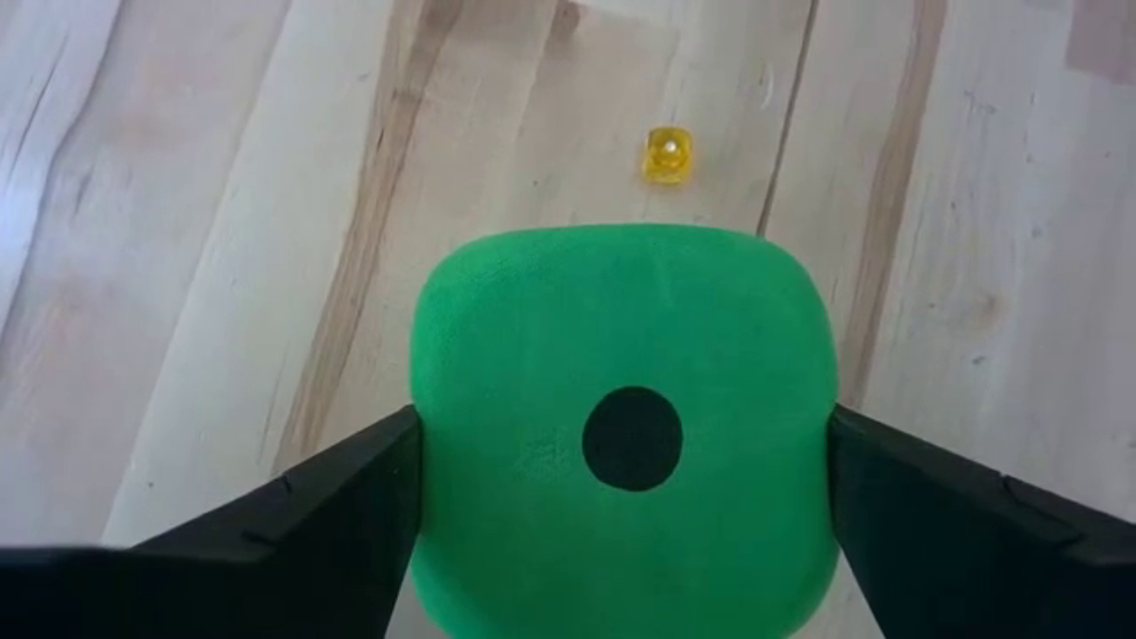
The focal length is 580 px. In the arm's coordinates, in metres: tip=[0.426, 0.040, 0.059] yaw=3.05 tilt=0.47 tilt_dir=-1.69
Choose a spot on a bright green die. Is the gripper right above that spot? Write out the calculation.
Bright green die: at (622, 442)
Where the gripper would land: (626, 424)
Offset right in the picture ≈ -0.002 m
Offset up in the picture ≈ -0.002 m
Picture right, in the arm's axes = (cos(yaw), sin(yaw)) = (cos(3.05), sin(3.05)) = (-0.996, 0.091)
Picture up, in the arm's axes = (-sin(yaw), cos(yaw)) = (-0.091, -0.996)
Move = offset right × picture right + offset up × picture up = -0.002 × (-0.996, 0.091) + (-0.002) × (-0.091, -0.996) = (0.002, 0.002) m
Target = tip + move = (0.426, 0.040) + (0.002, 0.002) = (0.428, 0.042) m
Length of the move = √(0.002² + 0.002²) = 0.003 m
Lined up (within 0.02 m)? 0.003 < 0.02, so yes
